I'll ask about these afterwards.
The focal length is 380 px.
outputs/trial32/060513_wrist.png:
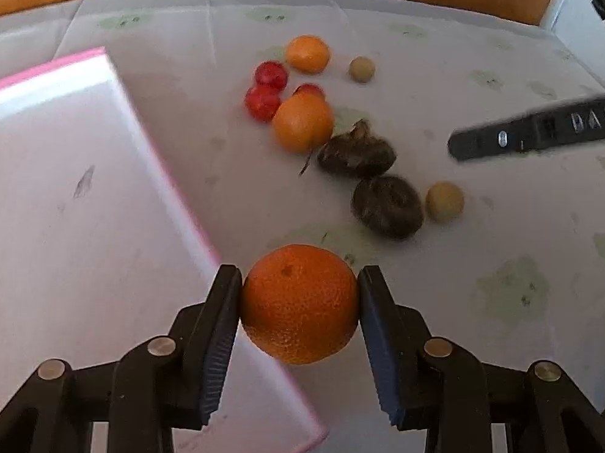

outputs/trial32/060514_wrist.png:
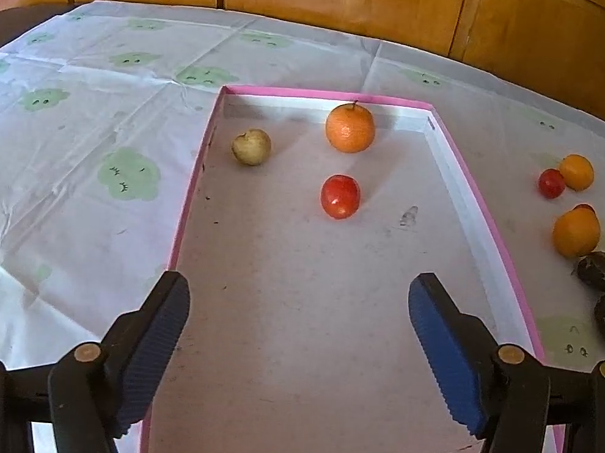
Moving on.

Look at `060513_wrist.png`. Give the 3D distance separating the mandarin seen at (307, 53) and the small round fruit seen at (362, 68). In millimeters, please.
About 53 mm.
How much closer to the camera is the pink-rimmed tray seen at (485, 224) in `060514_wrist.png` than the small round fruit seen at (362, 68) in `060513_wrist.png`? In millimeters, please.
111 mm.
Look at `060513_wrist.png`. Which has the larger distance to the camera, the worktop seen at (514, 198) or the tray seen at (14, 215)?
The worktop.
